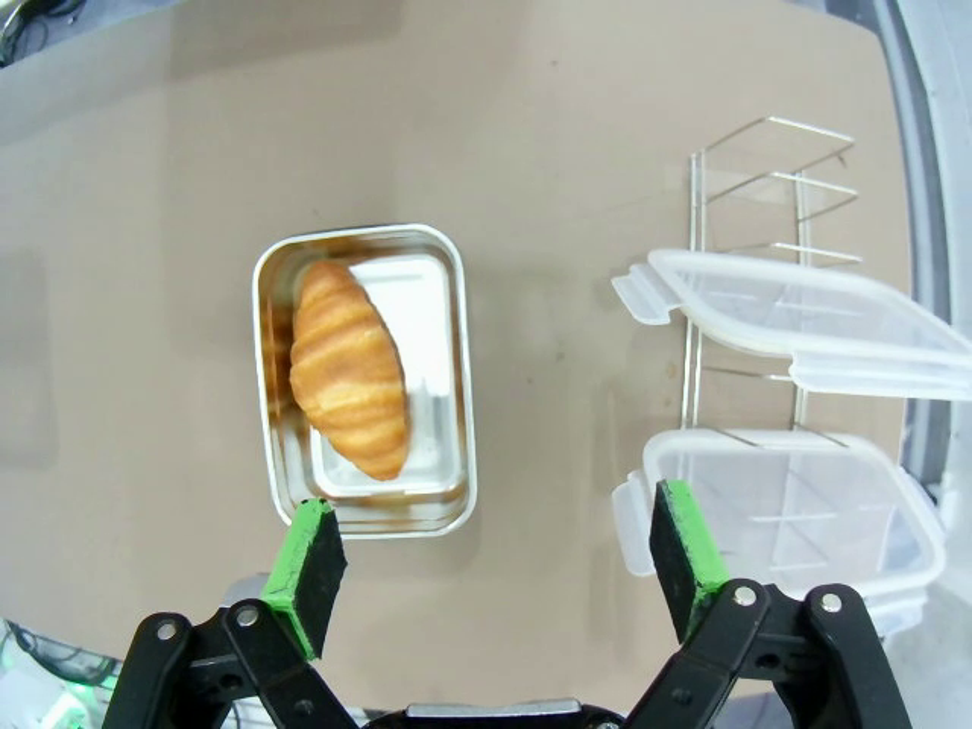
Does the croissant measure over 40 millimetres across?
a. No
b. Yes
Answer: b
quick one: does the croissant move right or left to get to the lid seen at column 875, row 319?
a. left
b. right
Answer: b
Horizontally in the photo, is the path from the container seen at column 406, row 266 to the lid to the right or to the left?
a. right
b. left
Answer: a
